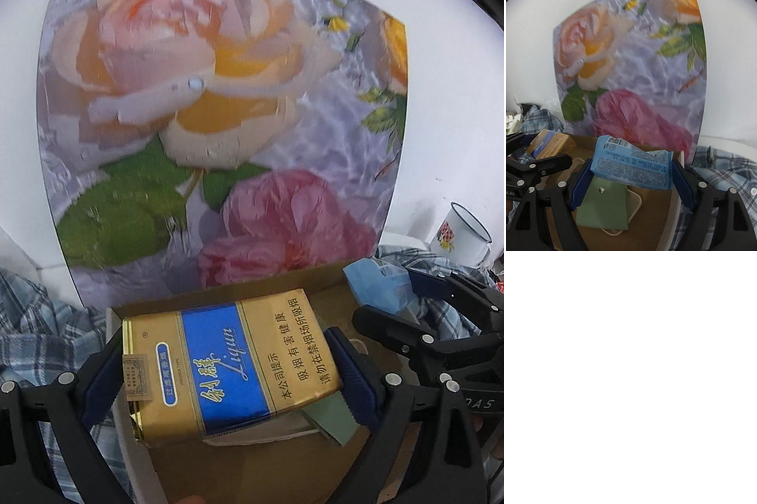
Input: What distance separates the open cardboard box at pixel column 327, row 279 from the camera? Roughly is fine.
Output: Roughly 21 centimeters.
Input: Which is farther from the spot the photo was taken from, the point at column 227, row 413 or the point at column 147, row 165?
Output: The point at column 147, row 165.
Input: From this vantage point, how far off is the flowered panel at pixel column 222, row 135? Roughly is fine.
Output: Roughly 14 centimeters.
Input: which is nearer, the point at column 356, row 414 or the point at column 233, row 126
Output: The point at column 356, row 414.
